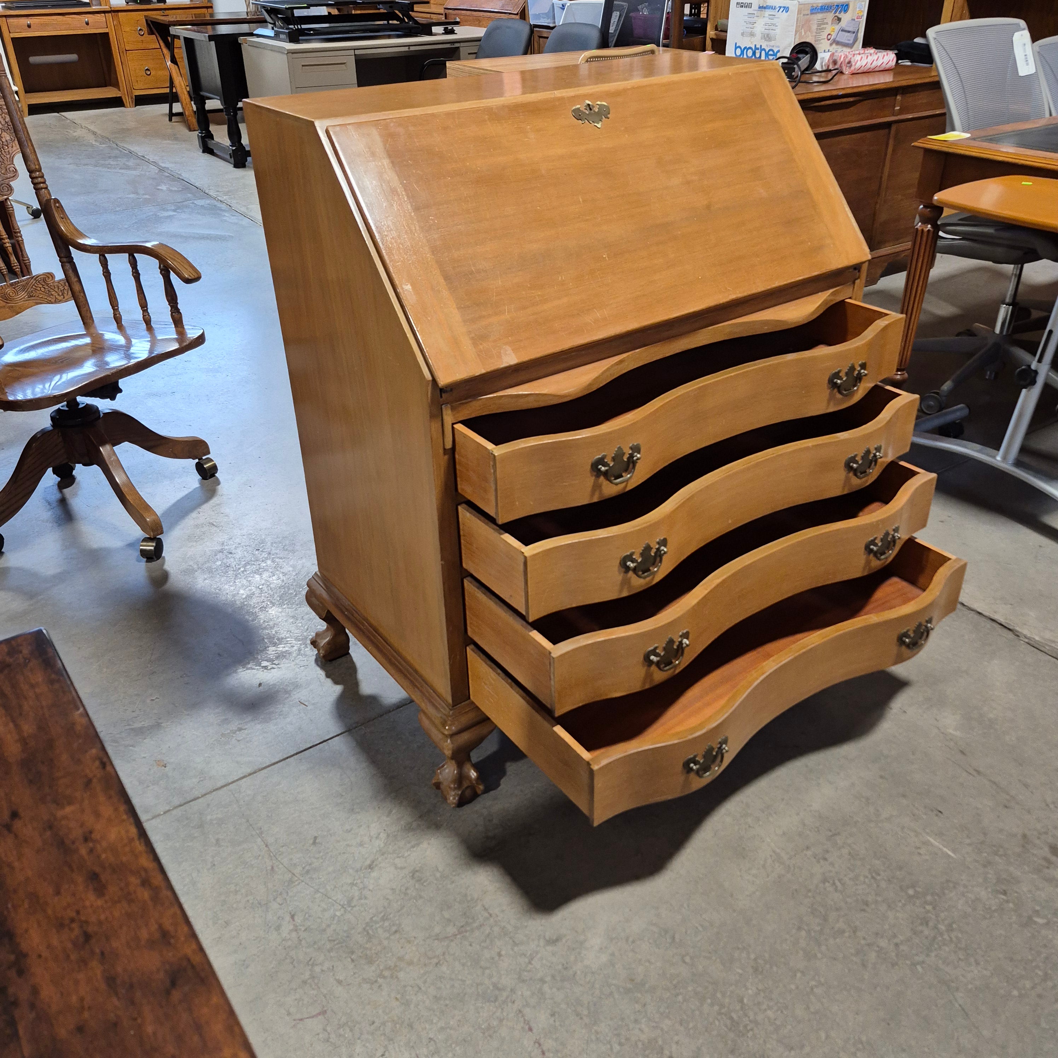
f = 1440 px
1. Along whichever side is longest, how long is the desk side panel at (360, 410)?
0.89 m
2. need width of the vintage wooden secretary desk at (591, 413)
0.89 m
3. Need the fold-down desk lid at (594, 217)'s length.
0.66 m
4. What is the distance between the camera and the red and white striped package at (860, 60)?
4.27 m
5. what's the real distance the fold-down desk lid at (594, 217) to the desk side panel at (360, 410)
0.44 m
